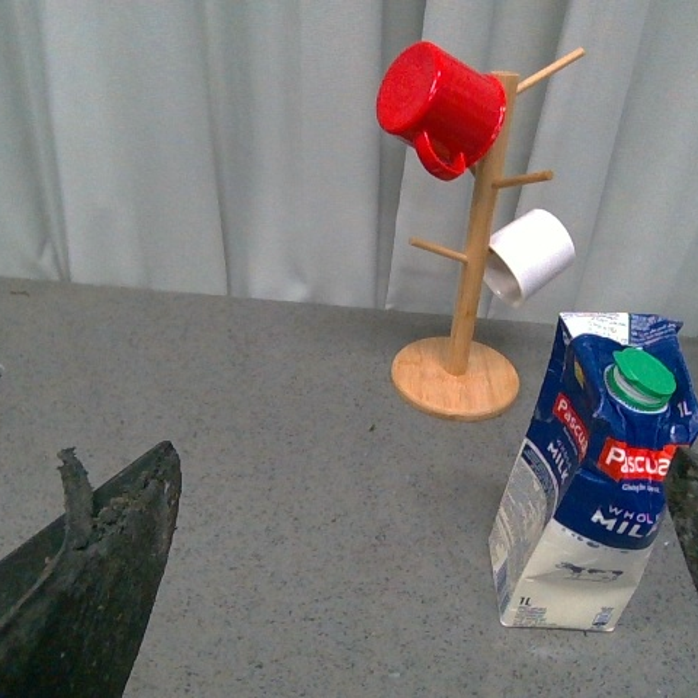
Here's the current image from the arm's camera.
For the red mug, the width is 3.7 inches.
Comparing the wooden mug tree with the red mug, the nearer to the camera is the red mug.
